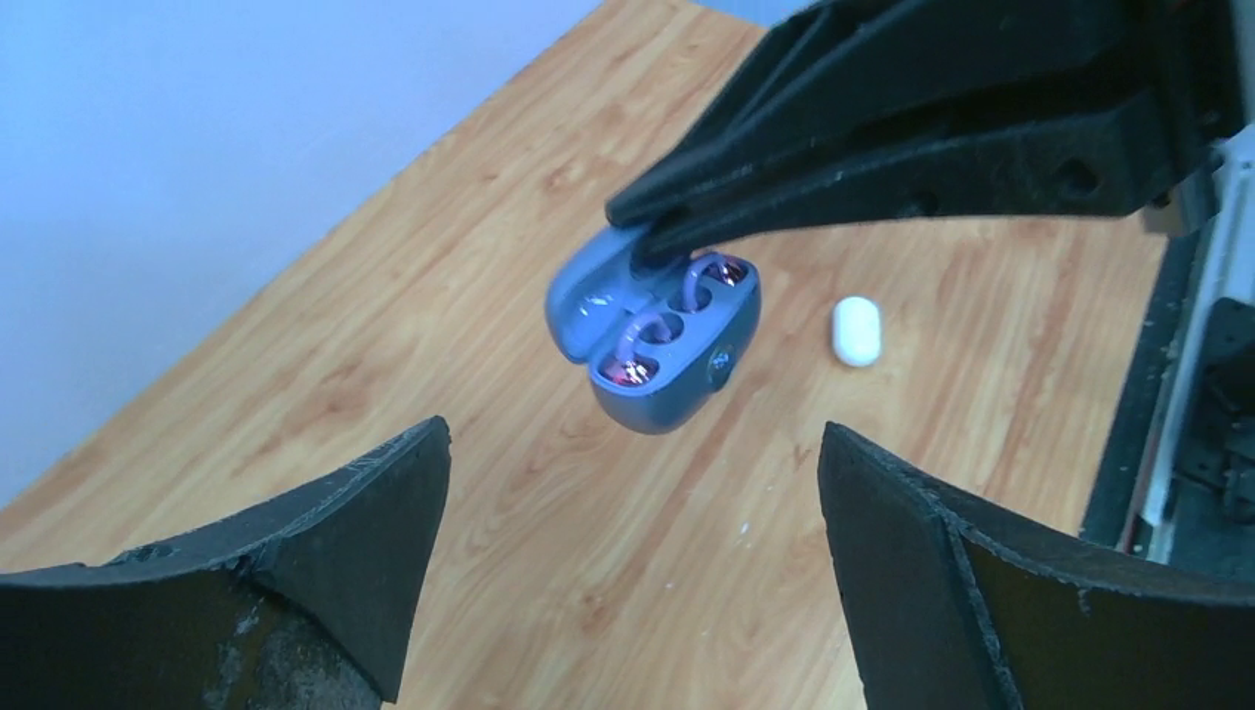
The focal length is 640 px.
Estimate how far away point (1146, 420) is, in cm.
52.3
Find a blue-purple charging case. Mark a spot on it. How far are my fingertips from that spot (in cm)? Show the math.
Where the fingertips would meet: at (633, 436), depth ≈ 14.9 cm
Blue-purple charging case: at (603, 289), depth ≈ 17.9 cm
Ahead = object depth − fingertip depth = 17.9 − 14.9 = 3.0 cm
Right of the fingertips ≈ -0.9 cm
Down from the fingertips ≈ -3.7 cm
Distance = √(ahead² + right² + down²) = √(3.0² + (-0.9)² + (-3.7)²) = 4.8 cm
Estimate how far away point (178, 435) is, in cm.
52.5
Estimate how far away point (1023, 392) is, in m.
0.535
